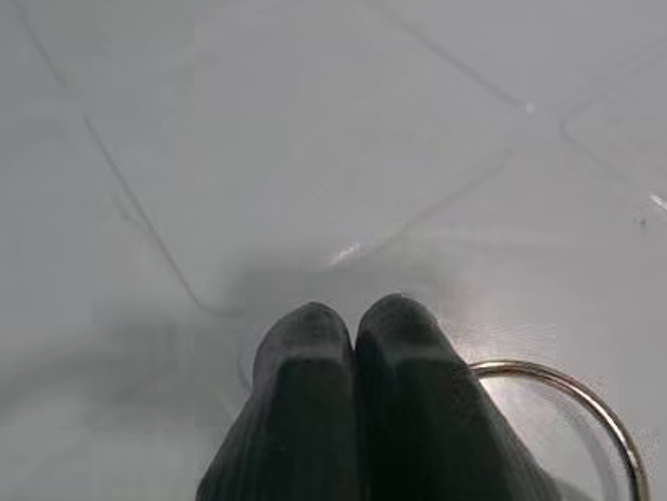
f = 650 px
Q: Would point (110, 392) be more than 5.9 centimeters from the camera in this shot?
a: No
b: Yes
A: b
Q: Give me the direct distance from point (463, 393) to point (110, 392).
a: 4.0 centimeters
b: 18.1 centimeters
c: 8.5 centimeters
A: c
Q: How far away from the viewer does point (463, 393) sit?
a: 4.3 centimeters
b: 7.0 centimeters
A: b
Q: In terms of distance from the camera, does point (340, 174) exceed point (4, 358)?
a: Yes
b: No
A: a
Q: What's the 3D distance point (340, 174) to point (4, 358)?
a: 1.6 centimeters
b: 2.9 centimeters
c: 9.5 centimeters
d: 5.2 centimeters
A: c
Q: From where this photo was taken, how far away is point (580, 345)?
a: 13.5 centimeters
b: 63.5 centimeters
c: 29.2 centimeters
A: a
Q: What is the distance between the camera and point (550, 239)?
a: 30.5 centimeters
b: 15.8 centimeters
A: b
